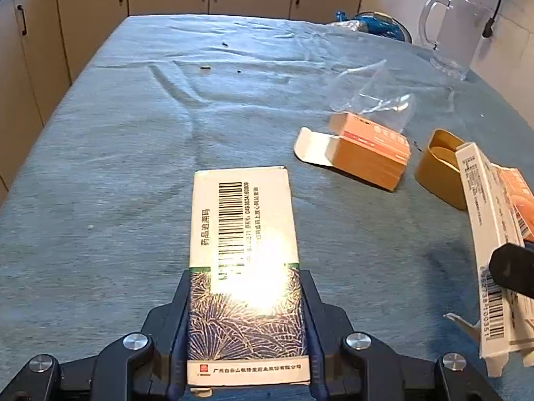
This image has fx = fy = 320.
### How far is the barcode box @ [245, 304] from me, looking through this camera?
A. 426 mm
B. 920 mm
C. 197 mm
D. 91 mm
D

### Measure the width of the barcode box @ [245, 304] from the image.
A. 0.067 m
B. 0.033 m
B

